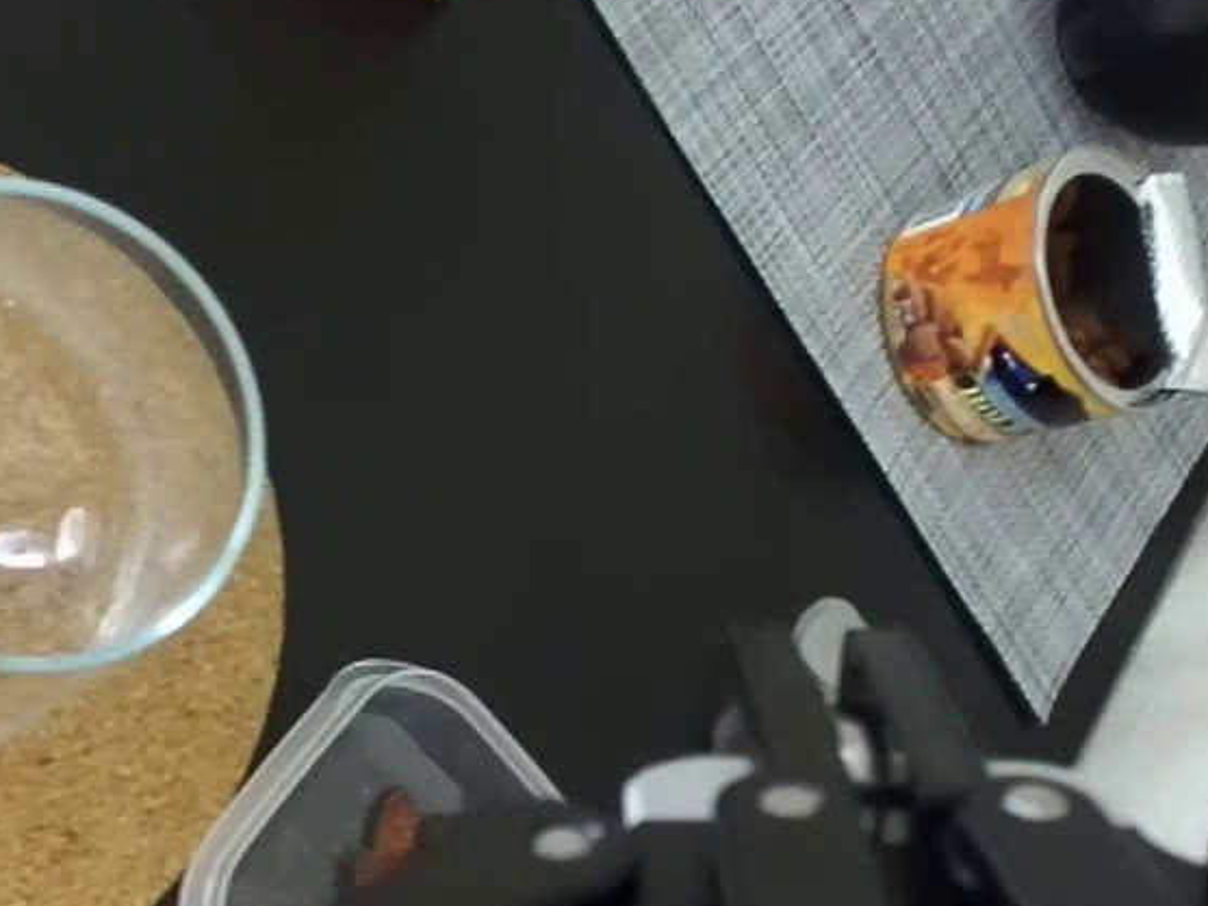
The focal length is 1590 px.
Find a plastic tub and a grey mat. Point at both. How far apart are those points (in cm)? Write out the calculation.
Plastic tub: at (423, 742), depth ≈ 37.3 cm
Grey mat: at (816, 59), depth ≈ 51.8 cm
Gap in the image plane ≈ 23.8 cm
Depth gap = 51.8 - 37.3 = 14.5 cm
Straight-line distance = sqrt(gap in the image plane^2 + depth gap^2) = sqrt(23.8^2 + 14.5^2) = 27.9 cm
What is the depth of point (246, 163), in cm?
38.5
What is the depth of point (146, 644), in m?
0.229
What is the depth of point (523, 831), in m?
0.120
